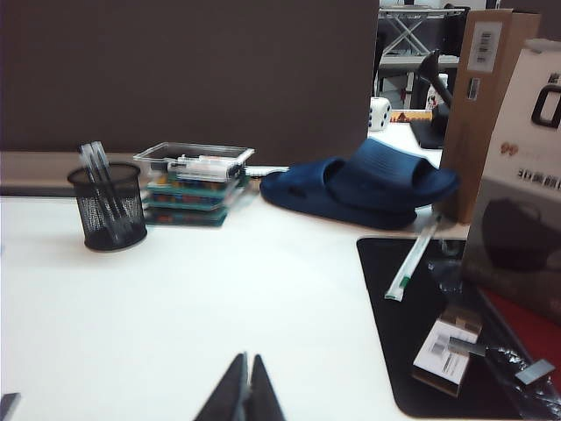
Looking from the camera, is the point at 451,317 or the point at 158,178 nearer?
the point at 451,317

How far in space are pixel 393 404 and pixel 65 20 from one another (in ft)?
2.572

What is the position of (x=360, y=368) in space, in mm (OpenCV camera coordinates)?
(66, 141, 353)

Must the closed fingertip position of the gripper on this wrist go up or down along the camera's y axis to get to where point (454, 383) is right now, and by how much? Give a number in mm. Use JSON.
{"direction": "down", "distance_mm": 101}

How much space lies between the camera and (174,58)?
28.51 inches

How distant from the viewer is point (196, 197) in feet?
2.032

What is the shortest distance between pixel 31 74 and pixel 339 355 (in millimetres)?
757

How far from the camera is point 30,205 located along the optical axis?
0.690m

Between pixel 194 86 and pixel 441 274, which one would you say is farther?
pixel 194 86

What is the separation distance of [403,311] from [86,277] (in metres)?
0.373

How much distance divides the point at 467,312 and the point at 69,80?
765 mm

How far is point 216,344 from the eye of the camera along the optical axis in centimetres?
38.2

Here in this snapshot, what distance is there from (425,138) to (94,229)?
32.63 inches

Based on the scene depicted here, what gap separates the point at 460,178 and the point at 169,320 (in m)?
0.458

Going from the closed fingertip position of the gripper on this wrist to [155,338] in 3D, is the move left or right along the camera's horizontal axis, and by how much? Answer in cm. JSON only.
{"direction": "left", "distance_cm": 11.8}

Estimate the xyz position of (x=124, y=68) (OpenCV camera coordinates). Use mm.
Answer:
(-295, -258, 736)

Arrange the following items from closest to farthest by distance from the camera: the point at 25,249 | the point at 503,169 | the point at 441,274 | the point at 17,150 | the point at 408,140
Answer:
the point at 503,169, the point at 441,274, the point at 25,249, the point at 17,150, the point at 408,140

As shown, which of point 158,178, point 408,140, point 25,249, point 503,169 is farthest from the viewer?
point 408,140

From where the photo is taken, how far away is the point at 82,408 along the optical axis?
0.318m

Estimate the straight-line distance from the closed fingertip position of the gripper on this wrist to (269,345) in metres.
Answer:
0.299

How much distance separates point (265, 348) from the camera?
37.6 centimetres

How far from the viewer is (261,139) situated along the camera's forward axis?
30.77 inches

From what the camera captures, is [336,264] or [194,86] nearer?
[336,264]

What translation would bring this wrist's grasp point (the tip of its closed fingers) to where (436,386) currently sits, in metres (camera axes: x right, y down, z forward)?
(0.132, 0.108, 0.232)

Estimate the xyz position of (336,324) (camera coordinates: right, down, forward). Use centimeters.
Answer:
(5.1, 11.7, 40.5)

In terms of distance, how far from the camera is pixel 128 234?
1.804ft

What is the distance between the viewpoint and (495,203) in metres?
0.413
